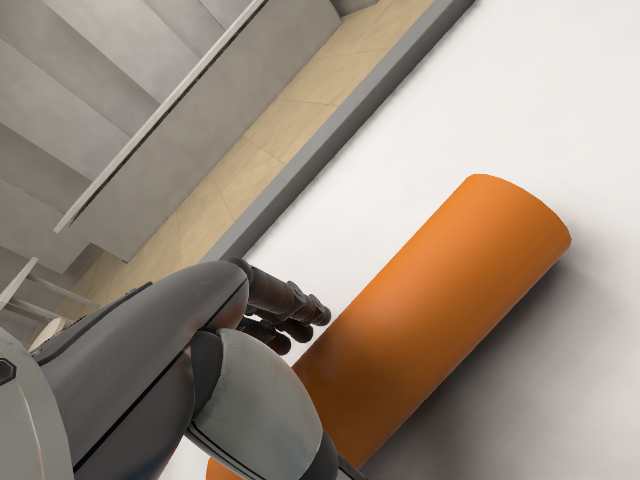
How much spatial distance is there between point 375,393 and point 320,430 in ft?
0.172

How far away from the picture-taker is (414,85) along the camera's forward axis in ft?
1.093

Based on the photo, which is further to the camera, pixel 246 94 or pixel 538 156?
pixel 246 94

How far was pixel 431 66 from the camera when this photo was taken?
33.3cm

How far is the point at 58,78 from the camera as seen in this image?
4536mm

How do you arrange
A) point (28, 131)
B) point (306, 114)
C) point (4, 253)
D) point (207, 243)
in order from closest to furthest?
point (207, 243), point (306, 114), point (28, 131), point (4, 253)

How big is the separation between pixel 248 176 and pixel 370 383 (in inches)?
117.41

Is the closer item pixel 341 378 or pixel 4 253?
pixel 341 378

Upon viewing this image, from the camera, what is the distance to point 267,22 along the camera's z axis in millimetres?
3607

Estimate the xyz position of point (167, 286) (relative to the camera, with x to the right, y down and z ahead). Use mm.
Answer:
(-38, 12, 82)

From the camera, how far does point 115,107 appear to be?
4.911 meters

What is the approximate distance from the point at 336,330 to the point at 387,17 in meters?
3.548

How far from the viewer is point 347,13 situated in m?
3.990

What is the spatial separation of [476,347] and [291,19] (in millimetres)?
4348

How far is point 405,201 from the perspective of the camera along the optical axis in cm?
24.3

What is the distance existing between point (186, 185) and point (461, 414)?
4.204 meters

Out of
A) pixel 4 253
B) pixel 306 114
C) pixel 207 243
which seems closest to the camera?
pixel 207 243

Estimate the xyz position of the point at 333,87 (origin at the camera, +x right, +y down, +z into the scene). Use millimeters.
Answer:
(116, -1314, 2852)

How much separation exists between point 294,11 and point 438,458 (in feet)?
14.464

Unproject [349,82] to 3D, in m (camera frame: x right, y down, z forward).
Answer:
(0.238, -1.271, 2.672)

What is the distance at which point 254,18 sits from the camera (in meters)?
3.545

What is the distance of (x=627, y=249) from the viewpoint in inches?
5.42

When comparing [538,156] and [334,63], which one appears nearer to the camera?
[538,156]
